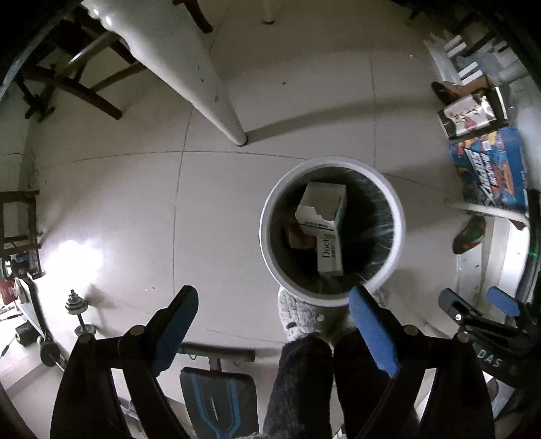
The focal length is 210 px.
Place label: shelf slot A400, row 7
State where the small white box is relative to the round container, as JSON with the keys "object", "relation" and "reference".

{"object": "small white box", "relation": "in", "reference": "round container"}

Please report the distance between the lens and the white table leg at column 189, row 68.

18.3cm

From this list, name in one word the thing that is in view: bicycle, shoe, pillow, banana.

Shoe

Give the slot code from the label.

A400

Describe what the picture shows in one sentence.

A wide-angle view looks down past dark gripper fingers at a round bin holding a white box, on a pale tiled floor with furniture and other items around the edges.

